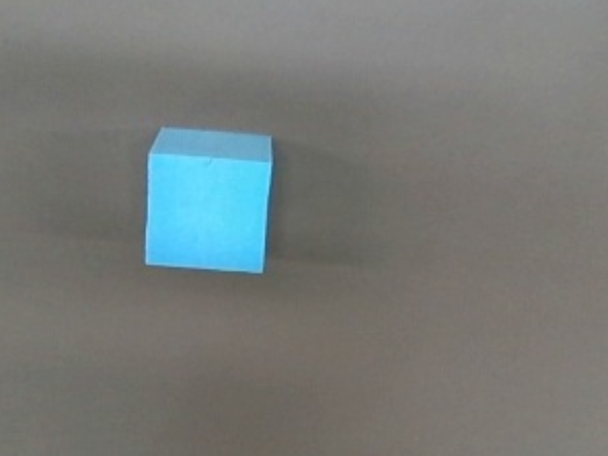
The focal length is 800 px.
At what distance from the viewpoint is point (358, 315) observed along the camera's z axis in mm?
492

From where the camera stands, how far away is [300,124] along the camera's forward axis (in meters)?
0.45

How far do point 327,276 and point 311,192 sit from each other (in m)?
0.05

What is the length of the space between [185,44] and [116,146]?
71 millimetres

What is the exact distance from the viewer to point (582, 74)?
0.45 m

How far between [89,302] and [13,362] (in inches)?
2.54

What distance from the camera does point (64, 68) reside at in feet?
1.42

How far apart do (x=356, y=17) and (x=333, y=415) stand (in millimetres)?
251

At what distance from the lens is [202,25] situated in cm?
42.7

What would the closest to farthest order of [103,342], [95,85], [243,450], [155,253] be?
1. [155,253]
2. [95,85]
3. [103,342]
4. [243,450]

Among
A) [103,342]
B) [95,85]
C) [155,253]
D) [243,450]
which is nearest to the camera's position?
[155,253]

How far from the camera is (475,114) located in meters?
0.45

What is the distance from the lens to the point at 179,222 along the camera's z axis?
0.40 metres

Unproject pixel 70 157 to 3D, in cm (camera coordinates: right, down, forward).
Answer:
(-13.2, -4.0, 44.9)

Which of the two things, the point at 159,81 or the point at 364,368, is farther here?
the point at 364,368

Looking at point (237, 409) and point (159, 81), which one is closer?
point (159, 81)

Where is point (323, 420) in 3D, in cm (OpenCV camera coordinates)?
(1.3, 12.4, 51.7)

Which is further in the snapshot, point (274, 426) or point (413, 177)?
point (274, 426)

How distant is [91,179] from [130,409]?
0.504ft

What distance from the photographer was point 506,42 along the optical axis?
1.437ft

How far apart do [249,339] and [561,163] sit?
8.46 inches

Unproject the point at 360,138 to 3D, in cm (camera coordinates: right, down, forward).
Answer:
(3.2, -5.1, 45.3)

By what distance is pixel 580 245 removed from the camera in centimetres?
48.3
